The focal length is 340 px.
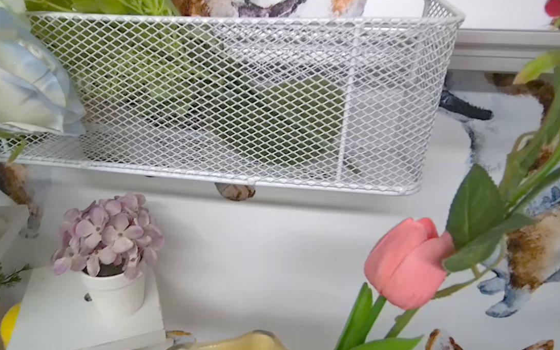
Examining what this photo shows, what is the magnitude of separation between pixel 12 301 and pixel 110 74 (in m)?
0.385

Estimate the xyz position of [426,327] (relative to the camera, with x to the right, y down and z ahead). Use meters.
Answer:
(0.192, 0.190, 0.462)

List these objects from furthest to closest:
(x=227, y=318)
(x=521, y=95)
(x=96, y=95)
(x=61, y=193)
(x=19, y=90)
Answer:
(x=227, y=318)
(x=61, y=193)
(x=521, y=95)
(x=96, y=95)
(x=19, y=90)

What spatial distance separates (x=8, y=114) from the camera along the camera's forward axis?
16.8 cm

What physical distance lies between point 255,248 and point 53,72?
30.7 centimetres

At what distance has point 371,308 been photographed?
8.69 inches

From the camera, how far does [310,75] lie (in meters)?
0.234

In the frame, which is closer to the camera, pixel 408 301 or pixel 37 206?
pixel 408 301

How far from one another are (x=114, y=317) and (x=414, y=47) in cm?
35.5

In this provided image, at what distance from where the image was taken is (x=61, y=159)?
261 mm

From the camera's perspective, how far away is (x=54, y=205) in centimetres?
44.1

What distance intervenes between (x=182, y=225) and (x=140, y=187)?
0.070m

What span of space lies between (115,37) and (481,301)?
1.570 feet

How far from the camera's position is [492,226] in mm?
178

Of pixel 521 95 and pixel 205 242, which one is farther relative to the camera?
pixel 205 242

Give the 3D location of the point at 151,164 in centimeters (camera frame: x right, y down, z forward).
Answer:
(-10.3, -0.7, 26.4)

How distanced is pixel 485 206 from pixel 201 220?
1.086 ft

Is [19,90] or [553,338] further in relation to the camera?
[553,338]

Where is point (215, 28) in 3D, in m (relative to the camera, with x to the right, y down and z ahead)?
(-0.041, -0.084, 0.219)

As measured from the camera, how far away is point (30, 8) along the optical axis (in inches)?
8.54

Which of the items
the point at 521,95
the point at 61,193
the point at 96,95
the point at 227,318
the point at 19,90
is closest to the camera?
the point at 19,90

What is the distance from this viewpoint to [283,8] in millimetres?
350

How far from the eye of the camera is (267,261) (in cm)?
45.3
